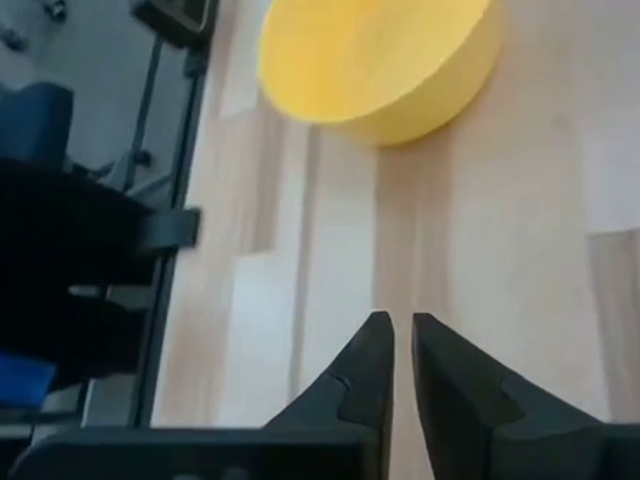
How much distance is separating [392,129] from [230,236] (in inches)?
4.81

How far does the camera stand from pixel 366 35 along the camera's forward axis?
0.254m

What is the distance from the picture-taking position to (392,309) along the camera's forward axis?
201 mm

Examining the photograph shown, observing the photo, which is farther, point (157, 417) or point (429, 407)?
point (157, 417)

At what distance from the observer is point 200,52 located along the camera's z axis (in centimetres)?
35.0

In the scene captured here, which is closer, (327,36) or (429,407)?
(429,407)

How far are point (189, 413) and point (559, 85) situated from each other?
0.787ft

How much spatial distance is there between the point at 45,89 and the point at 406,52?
4.812 ft

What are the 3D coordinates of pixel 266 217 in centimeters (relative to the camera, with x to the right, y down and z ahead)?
(-2.9, -1.2, 26.3)

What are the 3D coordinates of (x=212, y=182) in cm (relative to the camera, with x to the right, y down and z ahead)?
(-6.7, -3.6, 30.1)

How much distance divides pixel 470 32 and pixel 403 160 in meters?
0.068

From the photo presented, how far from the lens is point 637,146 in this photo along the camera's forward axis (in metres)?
0.162

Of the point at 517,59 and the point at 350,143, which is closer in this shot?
the point at 517,59

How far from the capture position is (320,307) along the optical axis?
223 mm

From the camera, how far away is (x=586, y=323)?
0.155 m

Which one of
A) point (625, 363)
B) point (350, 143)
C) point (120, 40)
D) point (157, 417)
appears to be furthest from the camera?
point (120, 40)

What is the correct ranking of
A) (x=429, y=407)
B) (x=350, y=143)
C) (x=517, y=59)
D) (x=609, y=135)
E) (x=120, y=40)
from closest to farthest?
(x=429, y=407)
(x=609, y=135)
(x=517, y=59)
(x=350, y=143)
(x=120, y=40)

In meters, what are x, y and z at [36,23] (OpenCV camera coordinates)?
(-1.859, -1.423, 3.218)

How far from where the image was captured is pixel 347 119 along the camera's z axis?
0.185 m

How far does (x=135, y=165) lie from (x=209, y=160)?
1.811 metres

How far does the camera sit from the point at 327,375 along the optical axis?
74mm

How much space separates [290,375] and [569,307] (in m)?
0.126

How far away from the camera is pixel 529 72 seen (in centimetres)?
19.7
